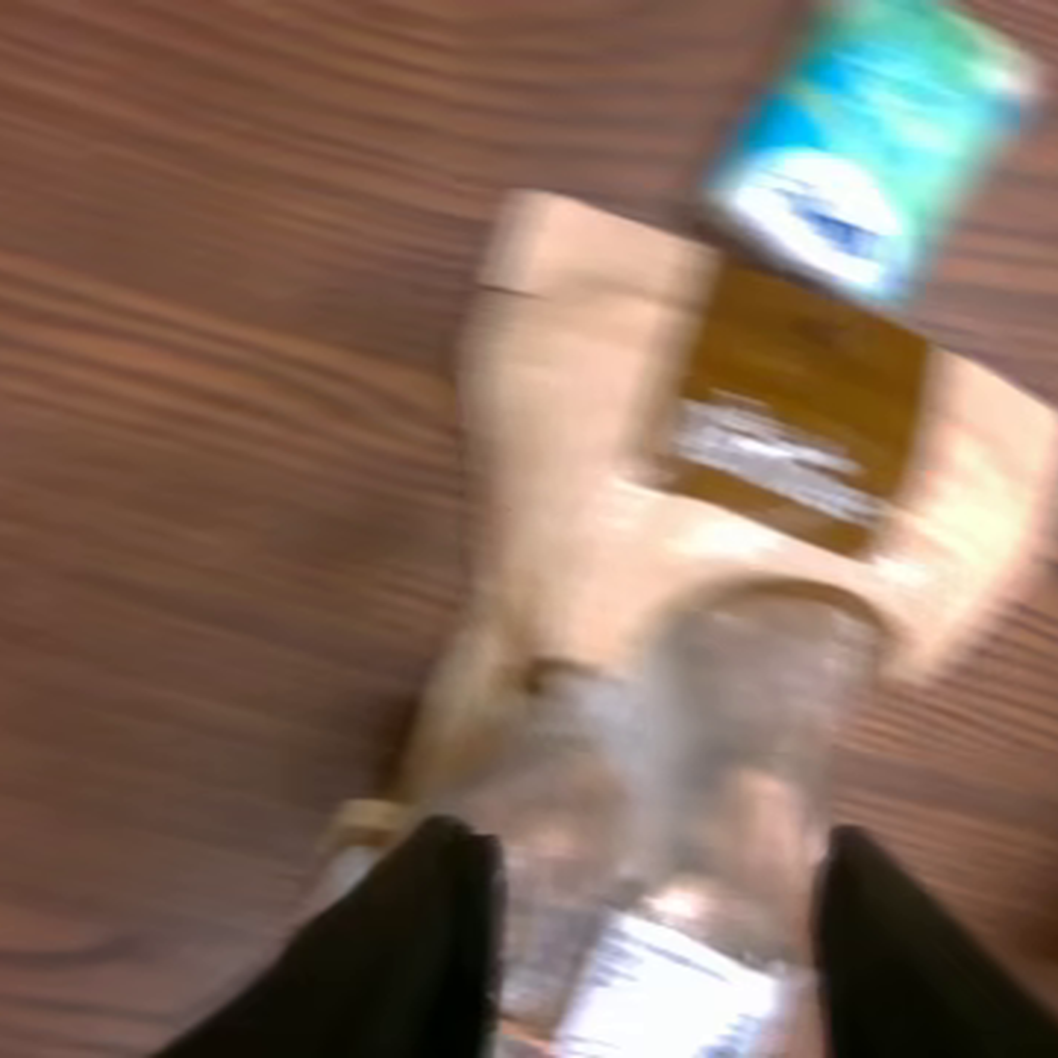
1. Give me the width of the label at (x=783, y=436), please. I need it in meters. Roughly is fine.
approximately 0.06 meters
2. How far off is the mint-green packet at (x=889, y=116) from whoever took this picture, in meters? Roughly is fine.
approximately 0.23 meters
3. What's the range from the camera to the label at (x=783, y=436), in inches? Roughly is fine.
approximately 9 inches
